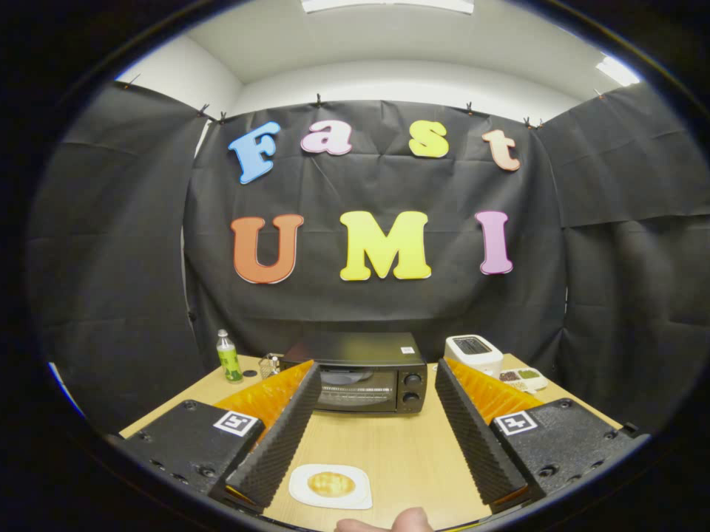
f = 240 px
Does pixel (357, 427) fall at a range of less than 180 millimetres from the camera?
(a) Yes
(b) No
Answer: (b)
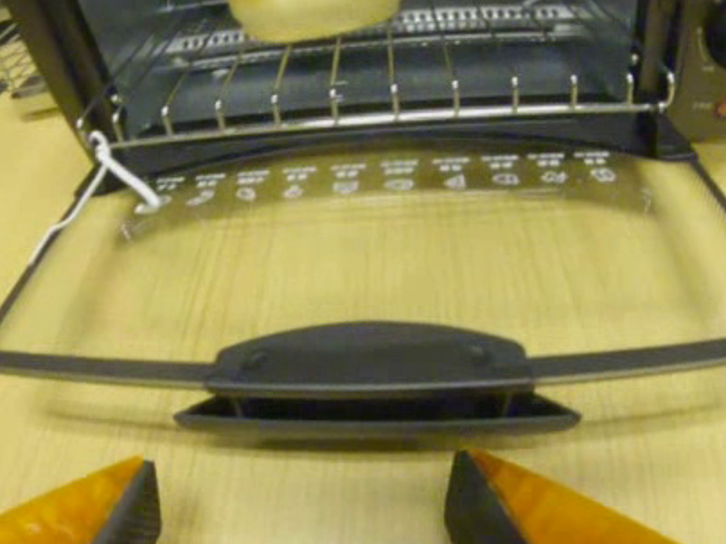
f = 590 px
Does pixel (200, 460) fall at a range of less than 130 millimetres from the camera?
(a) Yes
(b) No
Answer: (b)
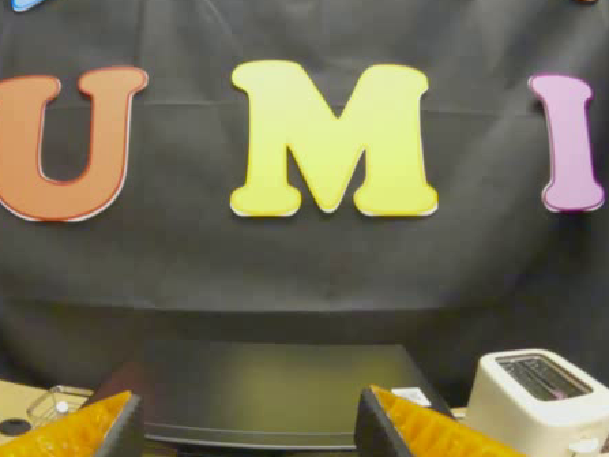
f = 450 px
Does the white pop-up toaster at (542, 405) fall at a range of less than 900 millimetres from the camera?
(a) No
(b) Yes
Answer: (b)
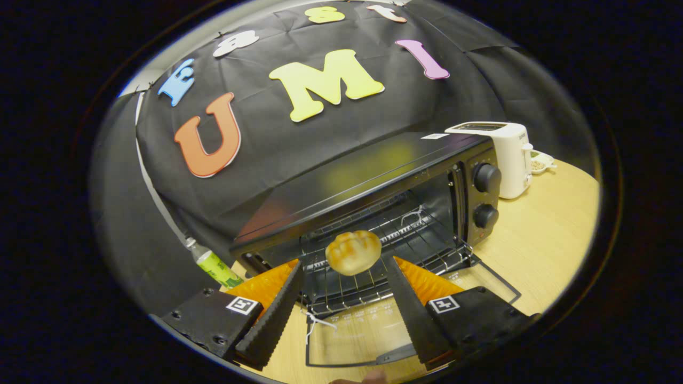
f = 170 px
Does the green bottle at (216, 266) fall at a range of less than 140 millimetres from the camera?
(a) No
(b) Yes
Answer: (a)
